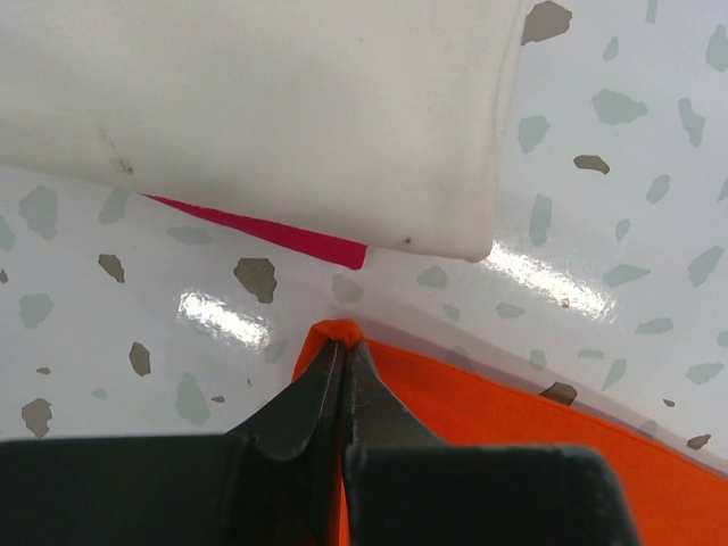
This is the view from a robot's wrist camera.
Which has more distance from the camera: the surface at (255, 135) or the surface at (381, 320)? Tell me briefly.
The surface at (381, 320) is the farther one.
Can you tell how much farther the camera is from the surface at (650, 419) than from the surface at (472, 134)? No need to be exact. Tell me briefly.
It's 65mm deeper.
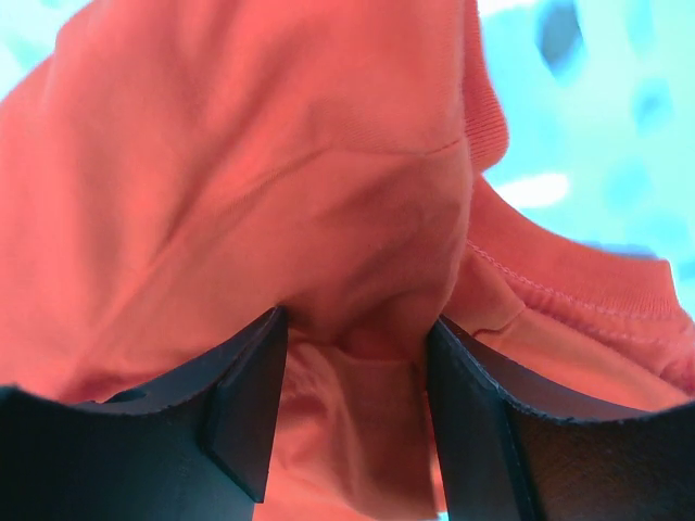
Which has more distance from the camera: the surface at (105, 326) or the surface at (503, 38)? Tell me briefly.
The surface at (105, 326) is the farther one.
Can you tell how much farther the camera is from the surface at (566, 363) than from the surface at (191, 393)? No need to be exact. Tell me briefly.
It's 66mm deeper.
